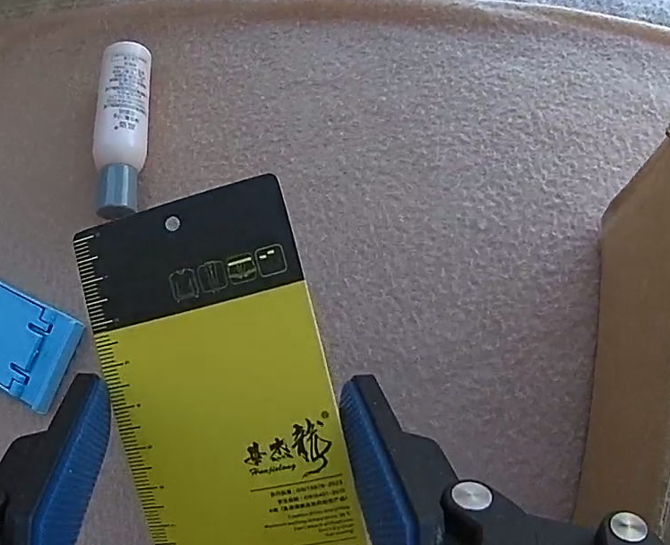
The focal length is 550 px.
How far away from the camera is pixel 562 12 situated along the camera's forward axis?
7.94 inches

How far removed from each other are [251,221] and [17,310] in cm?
12.4

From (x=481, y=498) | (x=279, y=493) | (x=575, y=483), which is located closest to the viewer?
(x=481, y=498)

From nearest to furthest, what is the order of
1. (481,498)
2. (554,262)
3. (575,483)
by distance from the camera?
(481,498), (575,483), (554,262)

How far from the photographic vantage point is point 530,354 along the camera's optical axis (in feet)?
0.555

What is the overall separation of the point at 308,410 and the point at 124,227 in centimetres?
5.5

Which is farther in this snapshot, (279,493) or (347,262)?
(347,262)

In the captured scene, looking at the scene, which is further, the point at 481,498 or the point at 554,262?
the point at 554,262

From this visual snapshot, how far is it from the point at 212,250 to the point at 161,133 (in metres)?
0.112

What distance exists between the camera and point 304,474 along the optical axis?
0.110 metres

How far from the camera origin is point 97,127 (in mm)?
186

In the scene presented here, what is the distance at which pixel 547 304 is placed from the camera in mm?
173

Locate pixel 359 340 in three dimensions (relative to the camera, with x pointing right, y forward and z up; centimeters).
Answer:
(0.8, 17.5, -2.1)

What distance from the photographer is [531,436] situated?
0.531ft

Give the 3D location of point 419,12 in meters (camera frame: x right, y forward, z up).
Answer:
(0.038, 0.208, 0.105)

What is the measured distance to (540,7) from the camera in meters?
0.203

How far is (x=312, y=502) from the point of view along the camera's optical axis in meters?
0.109

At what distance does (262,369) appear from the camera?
0.110 meters

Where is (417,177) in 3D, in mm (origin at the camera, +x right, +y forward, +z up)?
(29, 189, 32)

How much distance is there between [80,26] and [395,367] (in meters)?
0.207

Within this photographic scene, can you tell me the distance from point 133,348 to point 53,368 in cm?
8.3

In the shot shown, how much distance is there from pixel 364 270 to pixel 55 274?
0.114m

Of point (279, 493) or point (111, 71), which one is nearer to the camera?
point (279, 493)
